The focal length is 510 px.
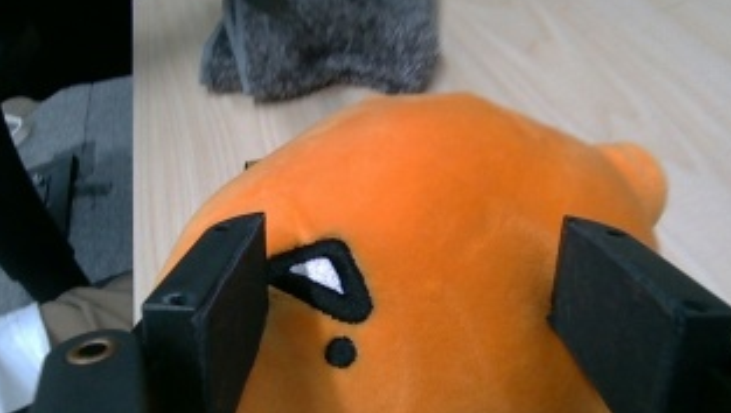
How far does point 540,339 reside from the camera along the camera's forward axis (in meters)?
0.095

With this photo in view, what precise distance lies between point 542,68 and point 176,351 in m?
0.268

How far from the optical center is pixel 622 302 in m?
0.076

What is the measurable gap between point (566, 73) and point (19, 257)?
0.480 metres

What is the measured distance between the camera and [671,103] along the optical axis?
0.250 m

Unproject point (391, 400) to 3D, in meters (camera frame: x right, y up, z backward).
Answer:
(0.004, -0.034, -0.088)

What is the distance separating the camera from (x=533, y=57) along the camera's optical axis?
0.290 m

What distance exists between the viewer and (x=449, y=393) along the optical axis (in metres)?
0.089

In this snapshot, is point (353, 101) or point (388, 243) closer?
point (388, 243)

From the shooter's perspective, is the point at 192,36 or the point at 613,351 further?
the point at 192,36

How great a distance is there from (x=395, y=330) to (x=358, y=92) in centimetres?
22.6

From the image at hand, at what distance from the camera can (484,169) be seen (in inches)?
4.20

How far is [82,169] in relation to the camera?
135.2 centimetres

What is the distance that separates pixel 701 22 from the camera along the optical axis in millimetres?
282

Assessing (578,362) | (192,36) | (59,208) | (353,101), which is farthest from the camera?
(59,208)

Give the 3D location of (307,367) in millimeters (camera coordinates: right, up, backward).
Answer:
(-10, -29, -90)

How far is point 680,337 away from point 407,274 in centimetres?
4.4

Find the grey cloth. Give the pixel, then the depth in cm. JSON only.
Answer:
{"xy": [335, 26], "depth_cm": 28.9}
